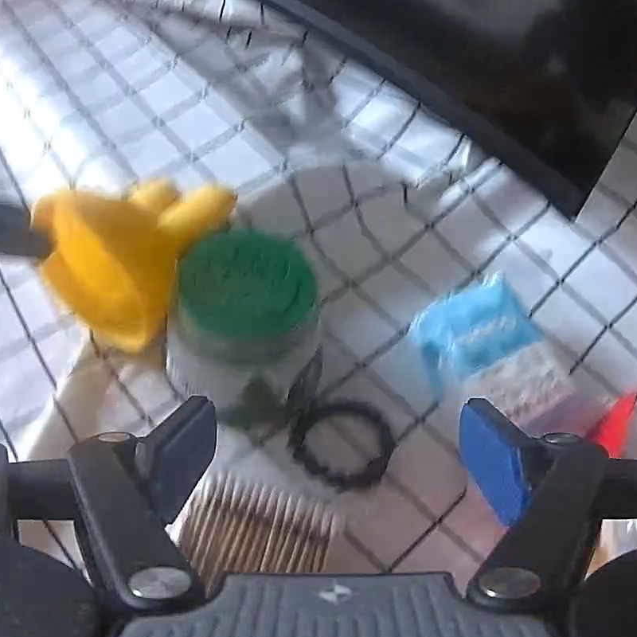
Quick check: width of the green-lidded jar at (241, 348)? Roughly is fine. Say it as you would aloud.
Three inches
